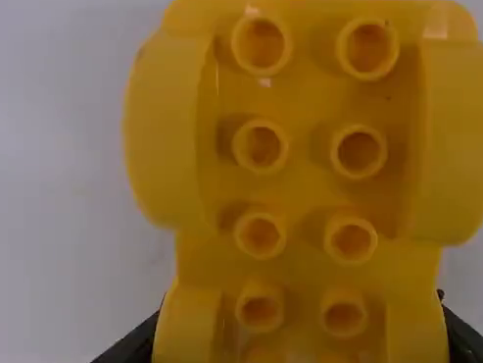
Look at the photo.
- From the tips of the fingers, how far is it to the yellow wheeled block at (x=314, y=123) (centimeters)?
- Approximately 5.4cm.
